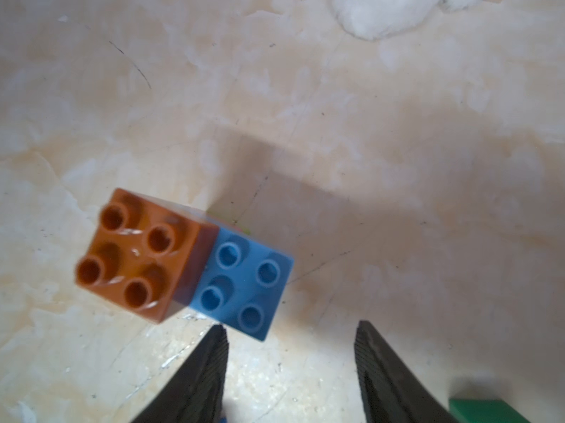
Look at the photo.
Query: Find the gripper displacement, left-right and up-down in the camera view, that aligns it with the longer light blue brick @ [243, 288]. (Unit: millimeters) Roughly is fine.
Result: left: 17 mm; up: 21 mm
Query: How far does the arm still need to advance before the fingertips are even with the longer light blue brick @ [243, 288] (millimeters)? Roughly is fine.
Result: 6 mm
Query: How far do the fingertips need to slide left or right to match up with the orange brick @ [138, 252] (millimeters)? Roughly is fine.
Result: left: 48 mm
